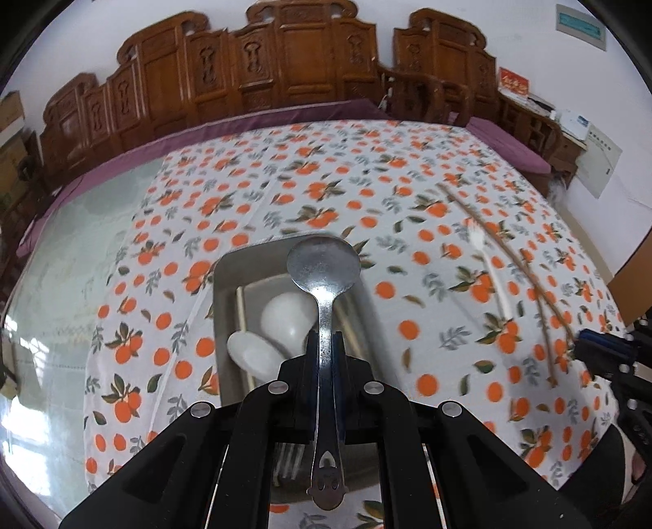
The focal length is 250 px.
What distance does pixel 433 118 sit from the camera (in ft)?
2.089

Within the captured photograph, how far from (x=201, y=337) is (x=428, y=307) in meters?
0.233

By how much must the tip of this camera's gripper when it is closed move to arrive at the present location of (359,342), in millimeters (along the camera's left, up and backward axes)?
(-31, -25, -91)

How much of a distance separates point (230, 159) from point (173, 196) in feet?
0.456

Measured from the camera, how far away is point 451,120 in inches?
27.71

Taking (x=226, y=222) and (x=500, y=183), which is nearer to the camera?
(x=226, y=222)

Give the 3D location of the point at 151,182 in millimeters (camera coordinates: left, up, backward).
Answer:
(373, 204, -415)

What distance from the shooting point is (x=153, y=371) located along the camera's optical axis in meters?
0.199

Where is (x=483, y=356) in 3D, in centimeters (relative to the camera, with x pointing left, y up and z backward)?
(-16.1, -8.1, -20.9)

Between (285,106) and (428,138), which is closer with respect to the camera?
(428,138)

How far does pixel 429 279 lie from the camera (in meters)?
0.264

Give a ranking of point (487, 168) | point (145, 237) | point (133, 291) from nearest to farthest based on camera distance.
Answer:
point (133, 291), point (145, 237), point (487, 168)

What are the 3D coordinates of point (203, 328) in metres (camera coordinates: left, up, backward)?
(0.125, -0.053, -0.230)

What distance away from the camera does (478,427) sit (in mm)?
54

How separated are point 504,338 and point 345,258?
212 mm

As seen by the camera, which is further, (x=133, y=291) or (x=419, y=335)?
(x=133, y=291)

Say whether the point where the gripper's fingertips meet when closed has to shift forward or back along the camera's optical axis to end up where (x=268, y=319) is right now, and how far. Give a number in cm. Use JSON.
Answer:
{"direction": "forward", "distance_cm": 8.1}

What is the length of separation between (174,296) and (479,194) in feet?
1.623

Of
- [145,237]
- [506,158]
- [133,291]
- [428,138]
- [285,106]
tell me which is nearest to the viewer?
[133,291]

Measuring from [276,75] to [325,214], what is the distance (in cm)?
103.8

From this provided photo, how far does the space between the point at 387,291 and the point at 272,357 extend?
0.134 meters

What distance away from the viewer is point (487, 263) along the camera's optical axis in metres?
0.277

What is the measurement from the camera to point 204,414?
6.3 cm

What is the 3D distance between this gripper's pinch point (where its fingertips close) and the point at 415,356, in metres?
0.124

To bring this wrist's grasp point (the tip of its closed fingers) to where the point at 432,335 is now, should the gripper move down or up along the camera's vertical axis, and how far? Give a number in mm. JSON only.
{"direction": "down", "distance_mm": 23}

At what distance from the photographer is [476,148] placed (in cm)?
50.1

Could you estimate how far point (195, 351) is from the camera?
0.216 meters
